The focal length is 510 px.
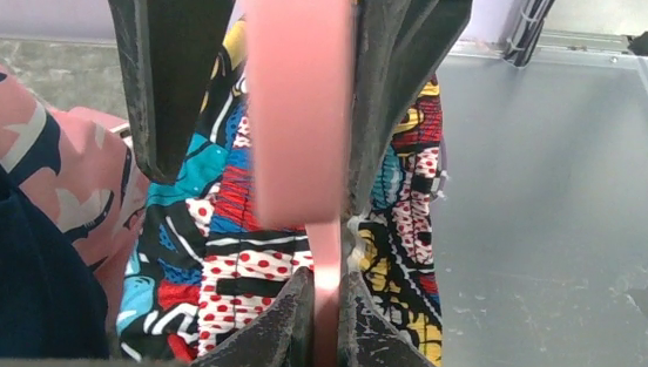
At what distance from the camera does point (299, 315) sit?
0.337 ft

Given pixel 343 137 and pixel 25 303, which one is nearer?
pixel 343 137

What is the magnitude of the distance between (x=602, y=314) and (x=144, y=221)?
1.845 ft

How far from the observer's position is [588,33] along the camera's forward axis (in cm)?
88.3

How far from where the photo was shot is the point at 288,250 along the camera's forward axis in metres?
0.177

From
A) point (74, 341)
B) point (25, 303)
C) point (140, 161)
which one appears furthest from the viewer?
point (74, 341)

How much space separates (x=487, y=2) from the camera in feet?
2.611

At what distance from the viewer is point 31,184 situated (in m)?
0.380

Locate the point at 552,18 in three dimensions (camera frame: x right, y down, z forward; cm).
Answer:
(40.8, -29.5, 89.9)

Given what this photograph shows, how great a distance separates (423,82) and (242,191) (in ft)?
0.252

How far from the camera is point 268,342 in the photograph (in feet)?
0.291

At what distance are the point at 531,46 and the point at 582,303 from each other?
1.384ft

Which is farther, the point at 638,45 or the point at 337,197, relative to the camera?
the point at 638,45

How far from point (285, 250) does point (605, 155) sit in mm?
687

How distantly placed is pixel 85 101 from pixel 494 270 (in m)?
0.606

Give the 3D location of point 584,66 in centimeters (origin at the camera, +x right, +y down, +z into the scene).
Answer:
(43.3, -19.5, 83.0)

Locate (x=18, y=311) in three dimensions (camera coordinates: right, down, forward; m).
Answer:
(-0.187, 0.079, 0.314)

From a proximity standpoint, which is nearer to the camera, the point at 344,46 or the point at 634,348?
the point at 344,46

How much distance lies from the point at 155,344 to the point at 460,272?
0.485 m

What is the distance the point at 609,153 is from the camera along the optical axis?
0.718 metres

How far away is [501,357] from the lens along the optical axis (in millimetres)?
532

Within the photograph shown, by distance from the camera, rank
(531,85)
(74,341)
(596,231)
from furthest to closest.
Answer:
(531,85)
(596,231)
(74,341)

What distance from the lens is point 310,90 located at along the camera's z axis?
0.085 meters
